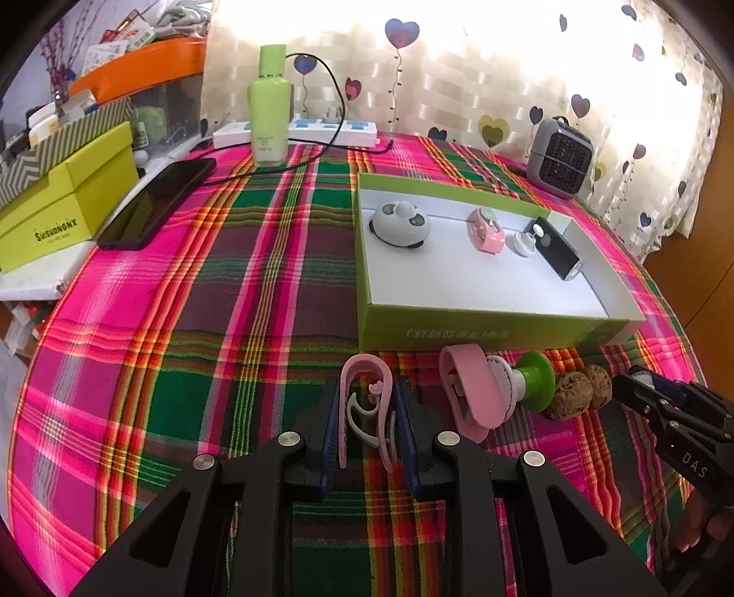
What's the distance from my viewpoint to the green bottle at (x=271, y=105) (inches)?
9.1
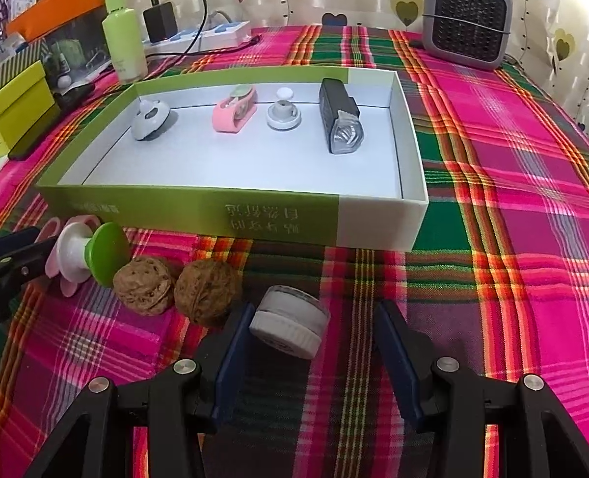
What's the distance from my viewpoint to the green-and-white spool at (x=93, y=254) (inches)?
4.8
